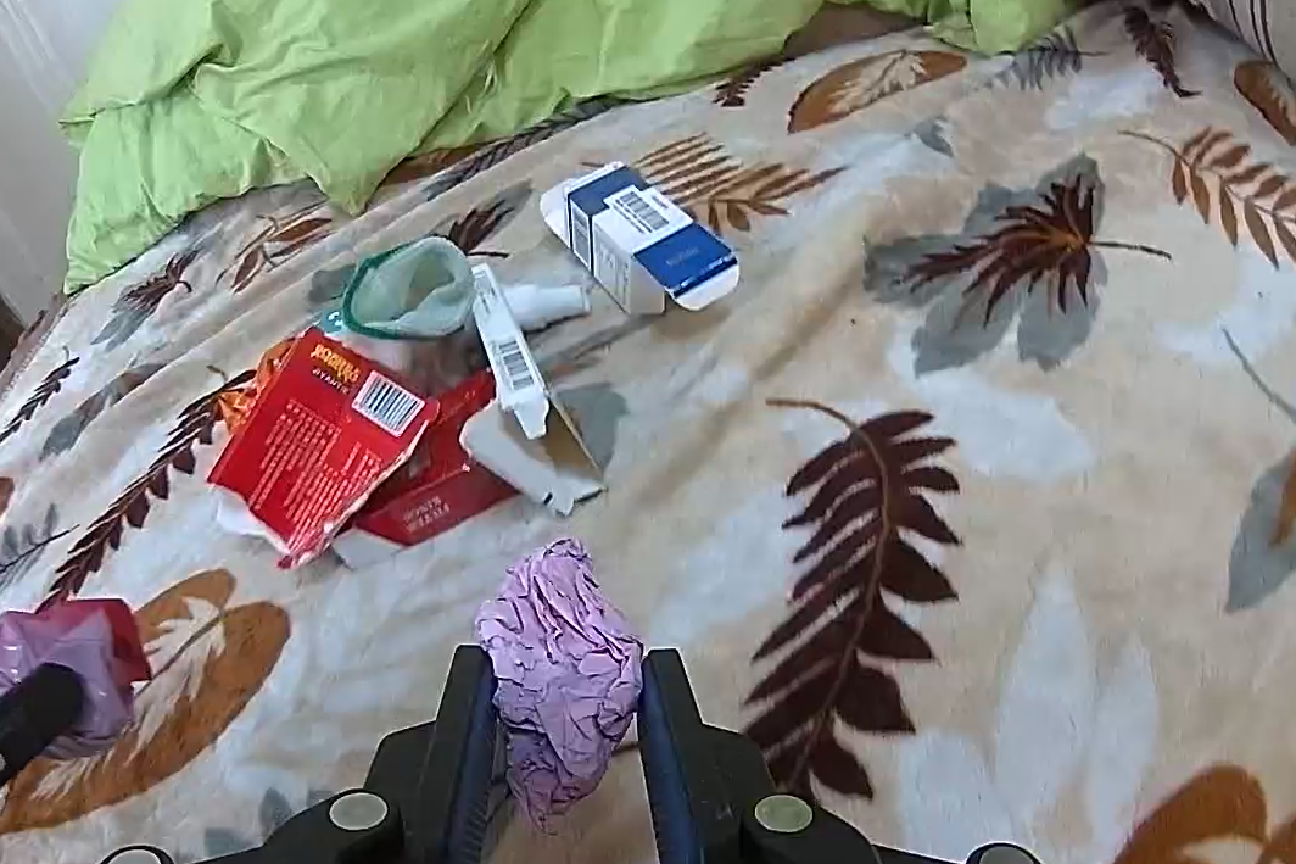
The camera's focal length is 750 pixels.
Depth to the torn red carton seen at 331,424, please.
29.5 centimeters
